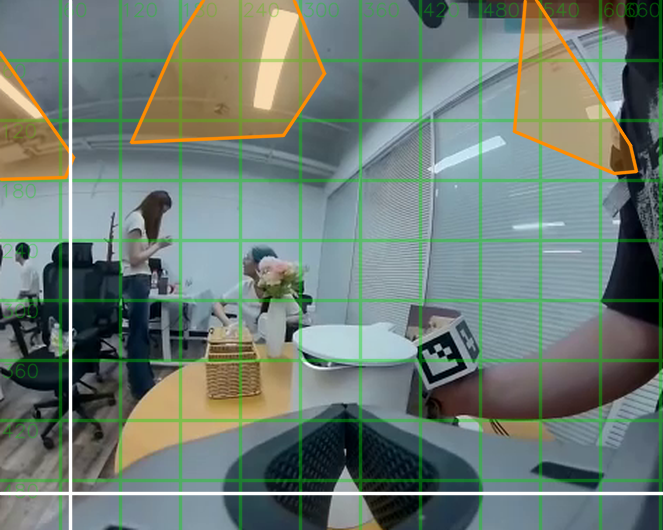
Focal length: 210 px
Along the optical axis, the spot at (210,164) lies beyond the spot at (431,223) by 1.75 metres.
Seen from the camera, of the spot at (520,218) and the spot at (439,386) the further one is the spot at (520,218).
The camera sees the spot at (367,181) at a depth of 2.28 metres.
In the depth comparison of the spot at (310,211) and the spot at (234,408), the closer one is the spot at (234,408).
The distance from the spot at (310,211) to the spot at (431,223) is 2.52 metres.
